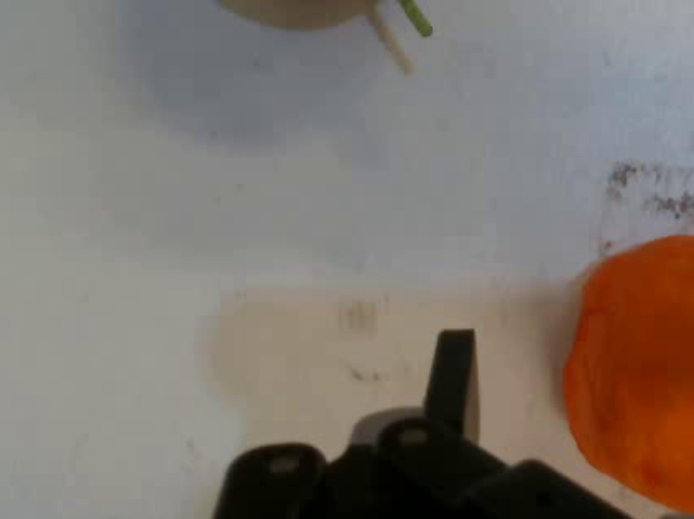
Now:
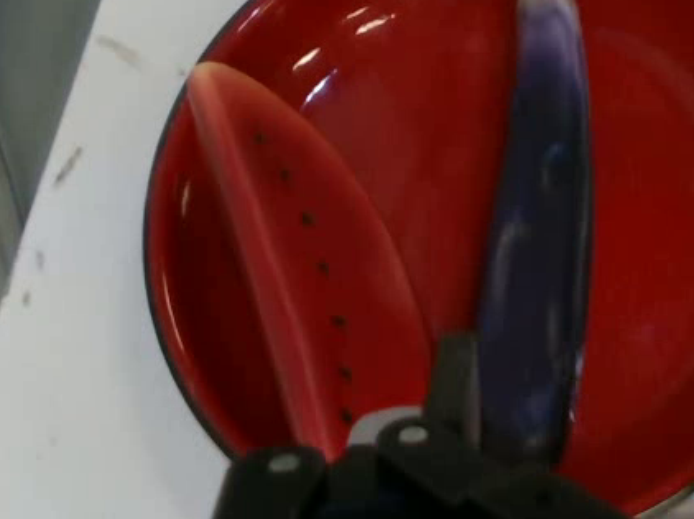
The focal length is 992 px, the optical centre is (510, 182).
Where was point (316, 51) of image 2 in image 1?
out of view
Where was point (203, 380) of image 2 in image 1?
out of view
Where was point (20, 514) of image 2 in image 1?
out of view
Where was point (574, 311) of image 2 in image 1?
out of view
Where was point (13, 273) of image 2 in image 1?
out of view
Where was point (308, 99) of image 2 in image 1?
out of view
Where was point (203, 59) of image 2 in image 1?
out of view
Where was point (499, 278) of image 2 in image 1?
out of view
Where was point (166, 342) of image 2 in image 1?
out of view
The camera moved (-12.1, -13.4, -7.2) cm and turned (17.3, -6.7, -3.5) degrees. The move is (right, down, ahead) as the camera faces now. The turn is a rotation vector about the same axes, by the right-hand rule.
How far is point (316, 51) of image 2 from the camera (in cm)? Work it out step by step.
Same point in image 1: out of view, so can't triangulate
Estimated depth ≈ 40.9 cm
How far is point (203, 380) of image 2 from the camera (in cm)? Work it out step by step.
Same point in image 1: out of view, so can't triangulate
Estimated depth ≈ 34.2 cm
